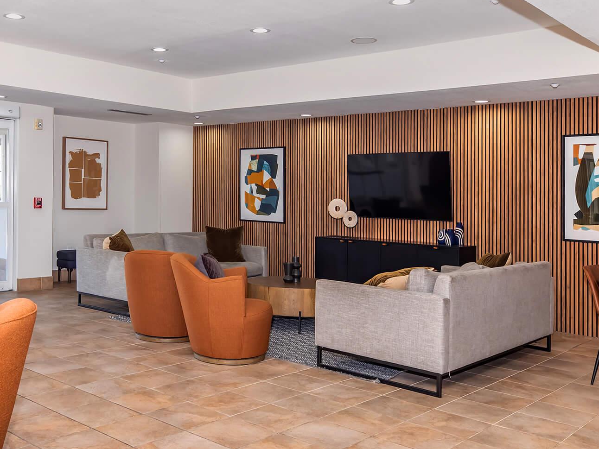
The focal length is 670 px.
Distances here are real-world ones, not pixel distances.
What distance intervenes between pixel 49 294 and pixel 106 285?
1.70 m

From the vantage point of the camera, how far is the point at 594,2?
437cm

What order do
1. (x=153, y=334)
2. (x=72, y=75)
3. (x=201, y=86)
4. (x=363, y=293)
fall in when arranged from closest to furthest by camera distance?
(x=363, y=293), (x=153, y=334), (x=72, y=75), (x=201, y=86)

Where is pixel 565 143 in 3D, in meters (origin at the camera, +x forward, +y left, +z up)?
(7.91, -2.88, 0.89)

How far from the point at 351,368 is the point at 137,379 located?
1818 mm

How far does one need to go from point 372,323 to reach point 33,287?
19.5 ft

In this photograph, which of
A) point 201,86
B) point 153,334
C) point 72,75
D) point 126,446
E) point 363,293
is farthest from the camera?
point 201,86

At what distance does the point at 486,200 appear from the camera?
849cm

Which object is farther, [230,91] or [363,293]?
[230,91]

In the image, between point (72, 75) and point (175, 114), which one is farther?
point (175, 114)

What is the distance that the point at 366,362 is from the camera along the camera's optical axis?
6.06 meters

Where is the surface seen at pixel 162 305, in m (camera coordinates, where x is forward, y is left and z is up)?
(6.33, 1.31, -0.78)

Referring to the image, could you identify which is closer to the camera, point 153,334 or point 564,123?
point 153,334

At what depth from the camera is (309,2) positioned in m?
5.66

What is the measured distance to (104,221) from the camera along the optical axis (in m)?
10.7

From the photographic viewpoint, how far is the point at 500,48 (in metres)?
6.95

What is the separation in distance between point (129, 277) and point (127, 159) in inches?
203

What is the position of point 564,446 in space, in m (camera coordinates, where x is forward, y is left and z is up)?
(4.19, -1.53, -1.30)

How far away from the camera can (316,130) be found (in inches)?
387

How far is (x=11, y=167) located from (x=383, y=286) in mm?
5951

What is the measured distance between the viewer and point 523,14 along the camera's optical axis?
6.15 meters

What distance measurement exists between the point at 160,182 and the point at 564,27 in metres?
6.39

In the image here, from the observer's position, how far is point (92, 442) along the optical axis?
12.3 ft
